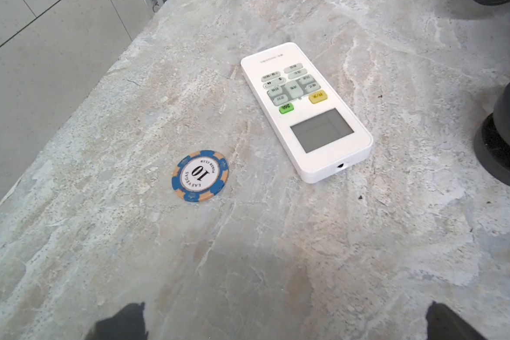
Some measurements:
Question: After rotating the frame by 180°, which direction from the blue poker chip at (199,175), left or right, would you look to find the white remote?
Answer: left

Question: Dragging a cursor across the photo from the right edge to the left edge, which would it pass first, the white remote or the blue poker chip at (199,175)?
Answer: the white remote

